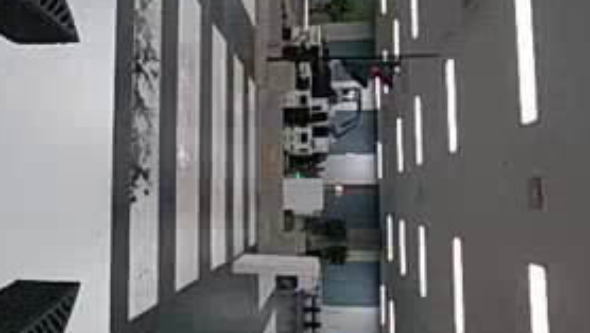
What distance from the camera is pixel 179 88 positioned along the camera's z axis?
10.492 feet

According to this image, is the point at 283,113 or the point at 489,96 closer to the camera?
the point at 489,96

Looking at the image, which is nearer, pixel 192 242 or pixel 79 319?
pixel 79 319

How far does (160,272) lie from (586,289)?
2756mm

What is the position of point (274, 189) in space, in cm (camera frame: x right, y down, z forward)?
(-35.5, 38.4, 765.5)

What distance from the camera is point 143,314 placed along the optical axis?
2539 mm

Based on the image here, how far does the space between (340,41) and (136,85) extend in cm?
1017.6

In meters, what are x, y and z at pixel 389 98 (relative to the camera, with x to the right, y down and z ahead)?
(2.313, -1.703, 11.824)

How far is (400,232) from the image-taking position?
10.971 meters

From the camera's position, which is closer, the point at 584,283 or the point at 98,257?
the point at 98,257

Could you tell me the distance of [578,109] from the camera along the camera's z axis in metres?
3.289

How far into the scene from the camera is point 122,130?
2.284 metres

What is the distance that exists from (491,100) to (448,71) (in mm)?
1610

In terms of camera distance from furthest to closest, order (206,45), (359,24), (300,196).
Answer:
1. (359,24)
2. (300,196)
3. (206,45)

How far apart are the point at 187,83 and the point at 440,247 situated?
524.6 centimetres

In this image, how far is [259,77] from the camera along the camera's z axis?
6.553 meters

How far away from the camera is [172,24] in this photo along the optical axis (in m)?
3.072

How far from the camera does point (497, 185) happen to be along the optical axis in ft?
15.808

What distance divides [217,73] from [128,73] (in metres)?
1.978

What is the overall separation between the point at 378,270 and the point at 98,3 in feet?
43.342

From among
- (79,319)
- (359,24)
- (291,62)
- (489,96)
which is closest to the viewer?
(79,319)

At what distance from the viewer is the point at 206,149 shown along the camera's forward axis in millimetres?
3926

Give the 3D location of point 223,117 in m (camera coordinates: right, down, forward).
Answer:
(-0.718, -0.488, 4.551)
